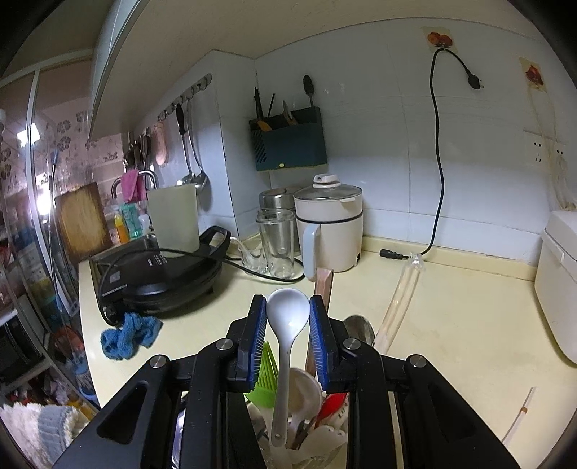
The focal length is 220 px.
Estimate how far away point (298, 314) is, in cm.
12.4
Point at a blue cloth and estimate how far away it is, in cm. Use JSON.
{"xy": [121, 342], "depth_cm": 29.7}
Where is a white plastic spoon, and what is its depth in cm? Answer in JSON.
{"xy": [287, 305], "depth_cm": 12.7}
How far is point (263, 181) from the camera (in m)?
0.70
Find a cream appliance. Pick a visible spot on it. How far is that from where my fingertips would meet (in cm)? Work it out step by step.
Where the fingertips would meet: pixel (287, 308), depth ≈ 12.9 cm
Cream appliance: pixel (329, 207), depth ≈ 45.4 cm
Forward = object depth - fingertip depth = 45.4 - 12.9 = 32.5 cm
Right of the fingertips ≈ 9.1 cm
Down from the fingertips ≈ -11.8 cm
Distance = sqrt(forward^2 + right^2 + down^2) = sqrt(32.5^2 + 9.1^2 + (-11.8)^2) = 35.8 cm
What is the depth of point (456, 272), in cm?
42.8
